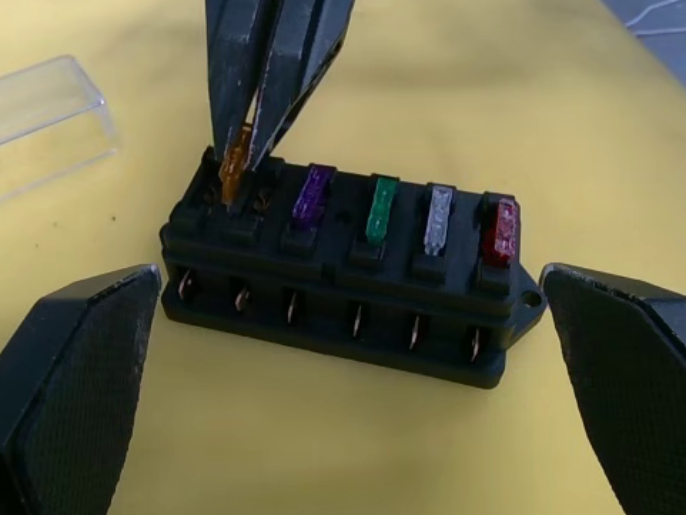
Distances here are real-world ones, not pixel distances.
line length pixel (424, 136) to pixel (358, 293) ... 93 mm
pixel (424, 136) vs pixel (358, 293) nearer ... pixel (358, 293)
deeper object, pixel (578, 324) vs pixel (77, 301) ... pixel (578, 324)
